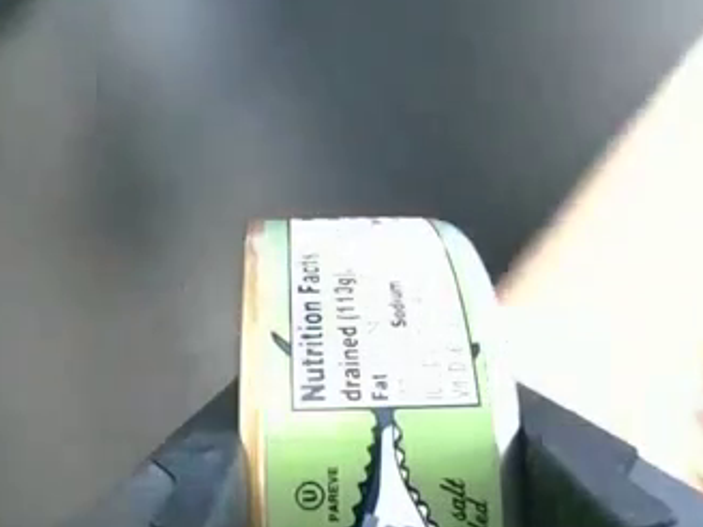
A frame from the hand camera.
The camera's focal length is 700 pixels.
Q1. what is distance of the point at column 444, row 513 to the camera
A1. It's roughly 0.079 metres from the lens.

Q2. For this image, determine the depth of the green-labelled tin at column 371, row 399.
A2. Approximately 0.082 metres.

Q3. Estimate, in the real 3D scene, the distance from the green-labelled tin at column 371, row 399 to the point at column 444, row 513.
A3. Close to 0.015 metres.

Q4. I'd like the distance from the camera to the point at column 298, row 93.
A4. 0.429 metres.

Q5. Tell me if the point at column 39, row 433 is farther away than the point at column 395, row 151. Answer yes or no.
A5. no

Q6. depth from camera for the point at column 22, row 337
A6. The camera is 0.367 metres from the point at column 22, row 337.

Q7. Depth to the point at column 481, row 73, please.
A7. Somewhere near 0.446 metres.

